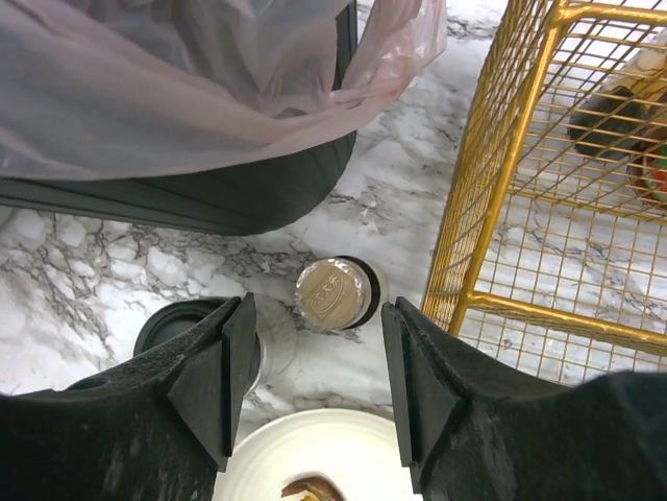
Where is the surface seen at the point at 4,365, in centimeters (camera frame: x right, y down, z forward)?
(-28.1, 9.5, 34.1)

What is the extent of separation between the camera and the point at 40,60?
0.167ft

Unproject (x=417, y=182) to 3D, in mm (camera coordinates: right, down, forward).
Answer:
(61, -54, 307)

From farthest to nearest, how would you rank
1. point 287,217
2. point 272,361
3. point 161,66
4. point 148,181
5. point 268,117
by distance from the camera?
point 287,217
point 272,361
point 148,181
point 268,117
point 161,66

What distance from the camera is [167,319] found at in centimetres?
20.9

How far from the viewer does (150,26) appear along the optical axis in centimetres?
5.8

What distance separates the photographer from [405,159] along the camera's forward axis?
31.0 cm

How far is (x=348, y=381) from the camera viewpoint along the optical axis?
302 mm

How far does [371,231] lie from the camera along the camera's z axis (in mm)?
309

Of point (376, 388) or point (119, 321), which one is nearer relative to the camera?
point (376, 388)

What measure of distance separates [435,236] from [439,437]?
239 millimetres

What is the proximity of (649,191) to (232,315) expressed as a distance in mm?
249

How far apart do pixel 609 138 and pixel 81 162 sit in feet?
0.889

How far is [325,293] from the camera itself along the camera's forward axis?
15.6cm

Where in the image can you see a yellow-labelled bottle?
(610,113)

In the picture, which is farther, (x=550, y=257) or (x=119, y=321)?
(x=119, y=321)

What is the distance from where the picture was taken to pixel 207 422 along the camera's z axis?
0.307 feet

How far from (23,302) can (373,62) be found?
0.361 metres
